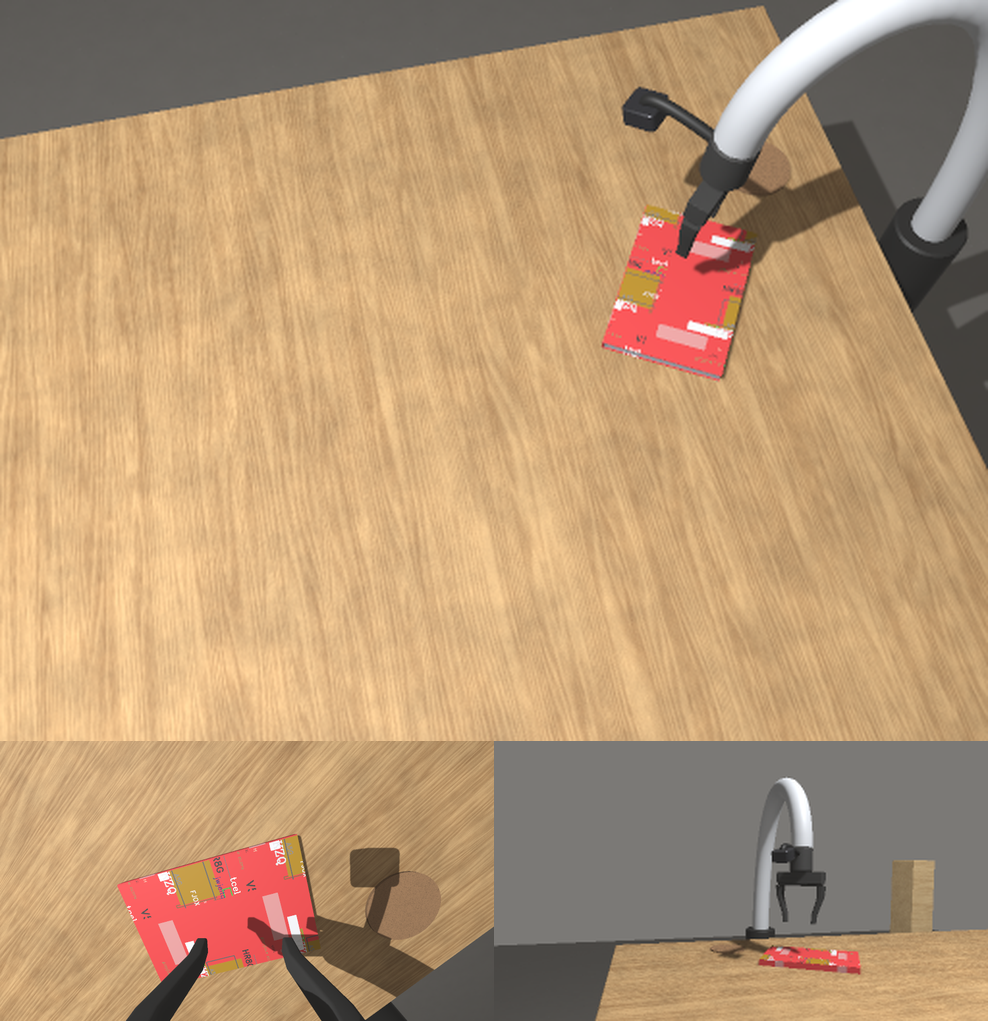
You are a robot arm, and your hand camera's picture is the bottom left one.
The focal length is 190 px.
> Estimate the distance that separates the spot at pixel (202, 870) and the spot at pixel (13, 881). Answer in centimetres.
approx 23.0 centimetres
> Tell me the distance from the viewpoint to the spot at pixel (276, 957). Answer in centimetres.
I'd estimate 23.9 centimetres.
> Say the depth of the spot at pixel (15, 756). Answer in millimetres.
Maybe 196 millimetres.
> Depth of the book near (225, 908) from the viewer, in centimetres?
Looks like 22.3 centimetres.
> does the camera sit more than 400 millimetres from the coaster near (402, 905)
no
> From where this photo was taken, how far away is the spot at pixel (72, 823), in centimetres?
About 21.2 centimetres.
